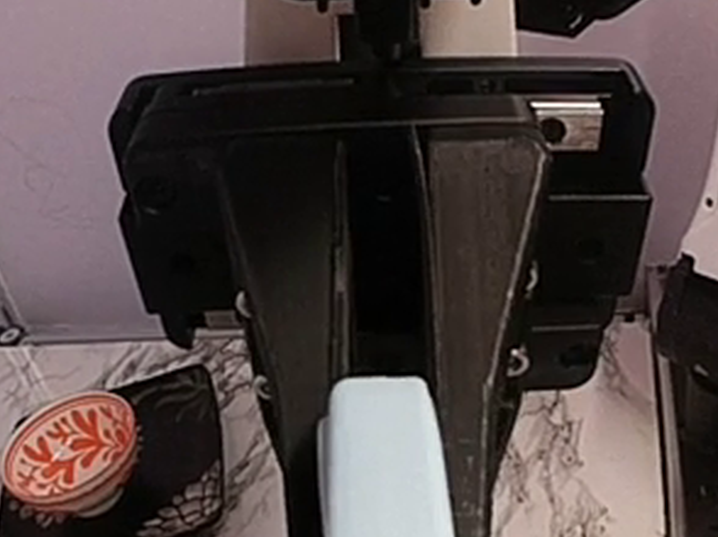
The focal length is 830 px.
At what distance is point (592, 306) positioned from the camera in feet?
0.553

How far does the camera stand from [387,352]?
0.160 metres

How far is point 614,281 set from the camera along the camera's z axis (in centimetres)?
16.6

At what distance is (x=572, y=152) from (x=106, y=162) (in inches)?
28.10

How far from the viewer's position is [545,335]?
16.5cm

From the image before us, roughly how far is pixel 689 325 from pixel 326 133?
1.285 feet

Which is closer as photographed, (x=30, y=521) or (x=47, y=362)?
(x=30, y=521)

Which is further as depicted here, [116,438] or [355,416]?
[116,438]

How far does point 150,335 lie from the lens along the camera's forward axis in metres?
0.902

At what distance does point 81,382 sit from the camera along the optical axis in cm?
76.6

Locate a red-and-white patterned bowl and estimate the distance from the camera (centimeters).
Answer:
[72,452], 62.8 centimeters

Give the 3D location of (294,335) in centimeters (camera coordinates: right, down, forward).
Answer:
(-0.9, 0.9, 11.7)

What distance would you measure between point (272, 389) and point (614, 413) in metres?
0.518

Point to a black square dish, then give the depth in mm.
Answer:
(172,496), 595 mm

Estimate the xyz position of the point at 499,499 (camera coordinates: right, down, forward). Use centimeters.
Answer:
(9.5, 15.7, 54.1)

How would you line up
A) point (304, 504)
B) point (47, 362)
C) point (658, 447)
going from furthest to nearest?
1. point (47, 362)
2. point (658, 447)
3. point (304, 504)

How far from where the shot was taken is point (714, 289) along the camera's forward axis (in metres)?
0.452

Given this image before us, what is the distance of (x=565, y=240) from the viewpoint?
0.160 m

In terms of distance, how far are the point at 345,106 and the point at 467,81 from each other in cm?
2.5
